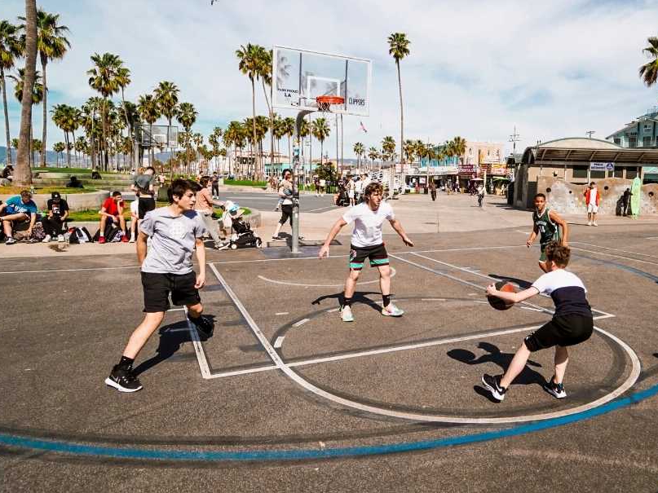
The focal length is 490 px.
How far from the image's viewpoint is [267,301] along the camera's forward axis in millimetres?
9179

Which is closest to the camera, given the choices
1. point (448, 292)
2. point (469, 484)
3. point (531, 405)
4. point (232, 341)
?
point (469, 484)

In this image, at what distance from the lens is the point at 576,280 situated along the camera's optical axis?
4301mm

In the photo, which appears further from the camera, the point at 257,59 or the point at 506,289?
the point at 257,59

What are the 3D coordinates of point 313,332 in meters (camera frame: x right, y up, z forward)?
(-0.13, -1.20, 7.30)

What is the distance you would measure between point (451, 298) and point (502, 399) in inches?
168

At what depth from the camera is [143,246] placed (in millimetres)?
5875

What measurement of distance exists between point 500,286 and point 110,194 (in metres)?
15.4

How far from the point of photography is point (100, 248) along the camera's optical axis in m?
16.0

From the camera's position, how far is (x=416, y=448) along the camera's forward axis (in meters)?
4.08

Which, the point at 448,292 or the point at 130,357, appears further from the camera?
the point at 448,292

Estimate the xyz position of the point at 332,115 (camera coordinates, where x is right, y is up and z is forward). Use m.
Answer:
(0.37, 6.26, 23.35)

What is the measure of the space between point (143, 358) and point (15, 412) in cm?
144

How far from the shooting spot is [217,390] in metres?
5.55

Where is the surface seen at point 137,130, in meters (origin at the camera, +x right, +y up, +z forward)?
(-19.30, 12.49, 56.68)

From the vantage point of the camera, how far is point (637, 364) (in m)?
5.41

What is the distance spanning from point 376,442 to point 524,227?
20.2 meters

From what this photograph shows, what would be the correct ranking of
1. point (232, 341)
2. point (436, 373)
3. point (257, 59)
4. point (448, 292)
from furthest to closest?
point (257, 59) > point (448, 292) > point (232, 341) > point (436, 373)

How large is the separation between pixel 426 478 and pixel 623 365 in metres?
3.30

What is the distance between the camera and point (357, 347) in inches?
259

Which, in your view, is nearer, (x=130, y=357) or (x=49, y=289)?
(x=130, y=357)

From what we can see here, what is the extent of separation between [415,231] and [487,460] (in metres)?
17.1

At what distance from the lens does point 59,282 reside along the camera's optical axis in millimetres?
11355
